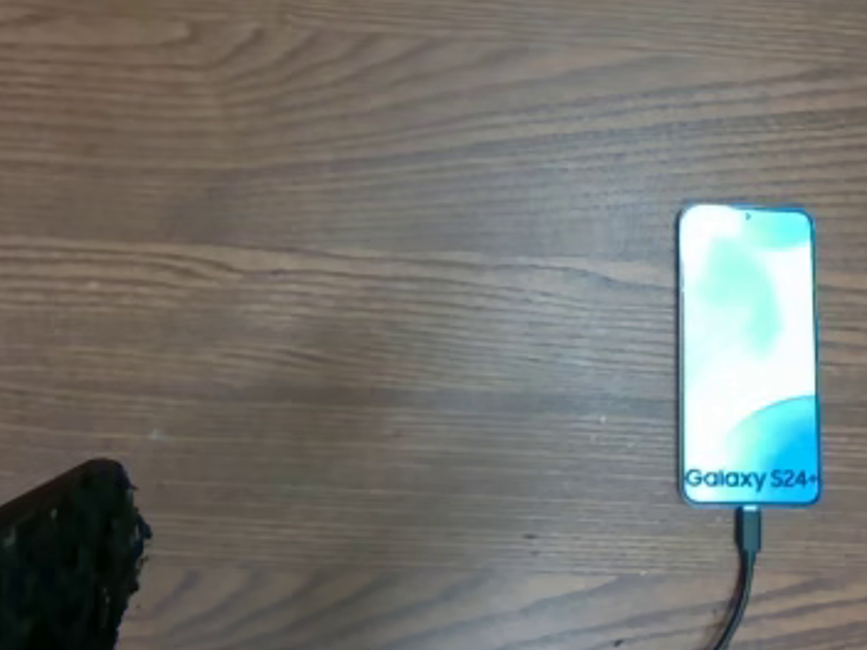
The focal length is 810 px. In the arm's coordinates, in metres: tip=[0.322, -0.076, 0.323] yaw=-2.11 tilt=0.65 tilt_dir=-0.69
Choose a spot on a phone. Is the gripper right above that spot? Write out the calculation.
Phone: at (744, 245)
Where the gripper would land: (456, 403)
Error right in the image ≈ 0.155 m
Error up in the image ≈ 0.085 m
Image right, in the arm's axes = (cos(yaw), sin(yaw)) = (cos(-2.11), sin(-2.11)) = (-0.513, -0.858)
Image up, in the arm's axes = (-sin(yaw), cos(yaw)) = (0.858, -0.513)
Move = error right · image right + error up · image up = 0.155 · (-0.513, -0.858) + 0.085 · (0.858, -0.513) = (-0.007, -0.177) m
Target = tip + move = (0.322, -0.076) + (-0.007, -0.177) = (0.315, -0.253) m
Length of the move = √((-0.007)² + (-0.177)²) = 0.177 m
Lined up (within 0.02 m)? 0.177 ≥ 0.02, so no
